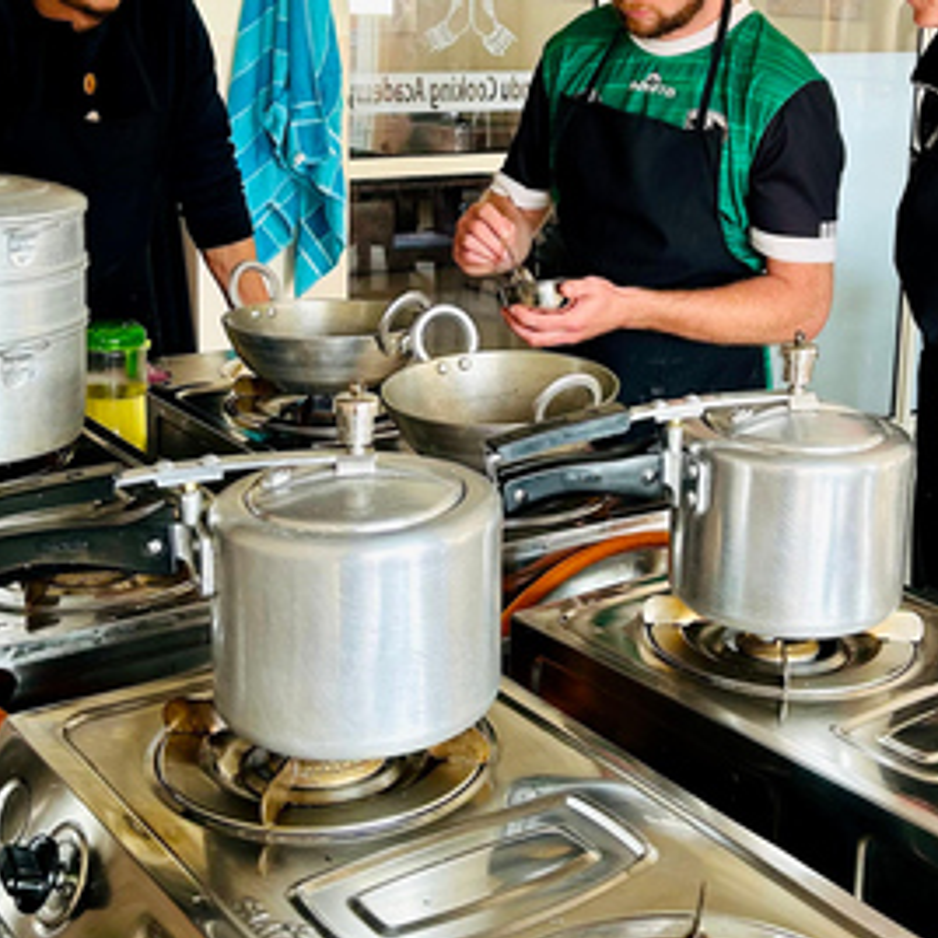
Guess how far the spot at x=309, y=859 is from the lens. Give it in metres.

2.19 m

Tell which is farther away: the pressure cooker at pixel x=285, y=582 or the orange hose at pixel x=579, y=565.

the orange hose

What is the distance between the camera and the spot at x=666, y=176, in metres?

3.66 m

Q: distance between the orange hose at pixel x=579, y=565 and the pressure cooker at pixel x=285, y=582, in metres?

0.65 m

what's the real distance the spot at x=666, y=176 to the spot at x=309, y=859
Give it in metres.

1.68 m

